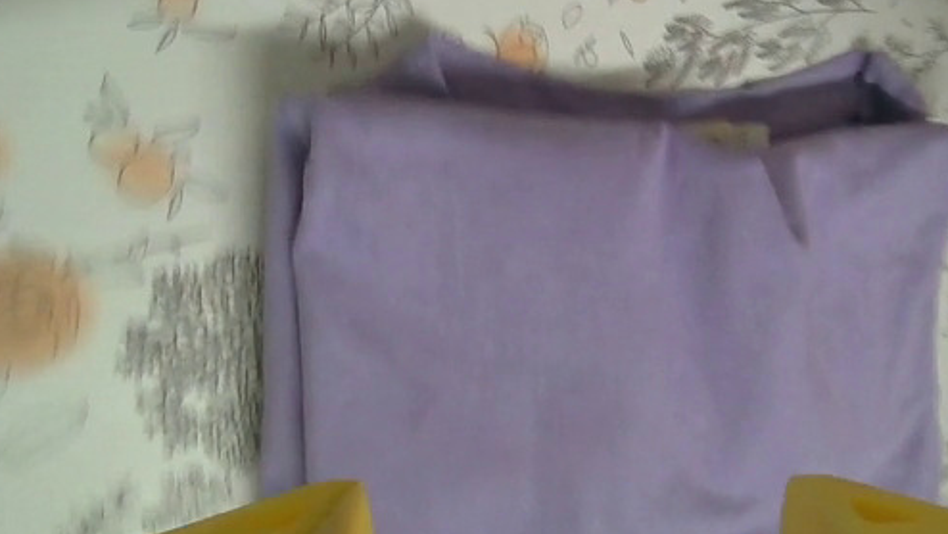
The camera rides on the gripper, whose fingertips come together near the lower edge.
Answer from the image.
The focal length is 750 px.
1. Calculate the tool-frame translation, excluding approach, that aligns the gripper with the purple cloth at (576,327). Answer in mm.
right: 2 millimeters / down: 45 millimeters
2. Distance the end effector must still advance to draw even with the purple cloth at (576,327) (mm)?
113 millimeters
